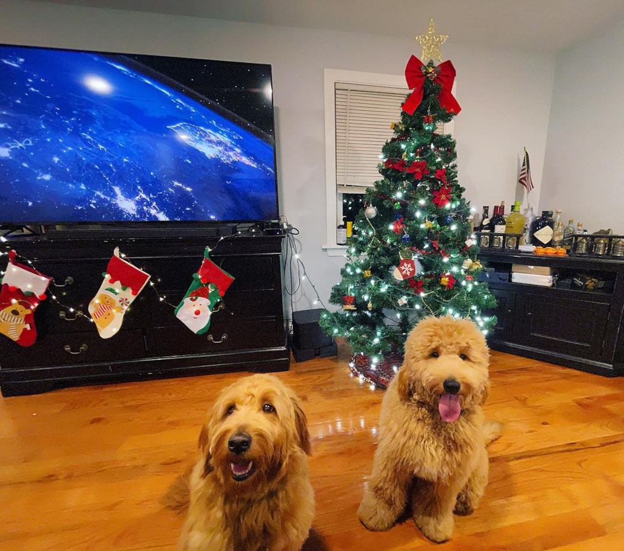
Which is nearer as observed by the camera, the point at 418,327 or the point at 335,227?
the point at 418,327

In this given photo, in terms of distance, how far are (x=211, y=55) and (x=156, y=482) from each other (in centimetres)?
275

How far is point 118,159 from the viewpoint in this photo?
1866mm

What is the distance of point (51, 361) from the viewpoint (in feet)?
6.07

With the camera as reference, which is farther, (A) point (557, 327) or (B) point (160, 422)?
(A) point (557, 327)

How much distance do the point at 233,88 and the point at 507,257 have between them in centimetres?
235

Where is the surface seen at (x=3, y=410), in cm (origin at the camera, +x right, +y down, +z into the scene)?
(-188, 82, 172)

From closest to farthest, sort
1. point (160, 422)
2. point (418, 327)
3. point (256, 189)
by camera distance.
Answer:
point (418, 327) < point (160, 422) < point (256, 189)

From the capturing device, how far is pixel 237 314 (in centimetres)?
196

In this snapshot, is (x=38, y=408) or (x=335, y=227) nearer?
(x=38, y=408)

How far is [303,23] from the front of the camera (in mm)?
2143

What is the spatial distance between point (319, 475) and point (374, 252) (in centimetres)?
125

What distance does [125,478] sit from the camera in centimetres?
128

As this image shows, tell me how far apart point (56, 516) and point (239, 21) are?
3066mm

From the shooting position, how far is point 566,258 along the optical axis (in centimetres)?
201

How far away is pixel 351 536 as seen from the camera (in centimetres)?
104

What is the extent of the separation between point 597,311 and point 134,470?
2.96m

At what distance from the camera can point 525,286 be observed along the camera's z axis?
7.09 feet

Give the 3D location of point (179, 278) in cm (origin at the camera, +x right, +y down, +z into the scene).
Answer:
(-87, 2, 186)

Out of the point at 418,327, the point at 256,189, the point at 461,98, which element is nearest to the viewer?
the point at 418,327

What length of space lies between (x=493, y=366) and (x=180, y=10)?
3.46 m

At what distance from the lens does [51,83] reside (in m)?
1.72

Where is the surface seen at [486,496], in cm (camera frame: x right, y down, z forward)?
(73, 93, 118)
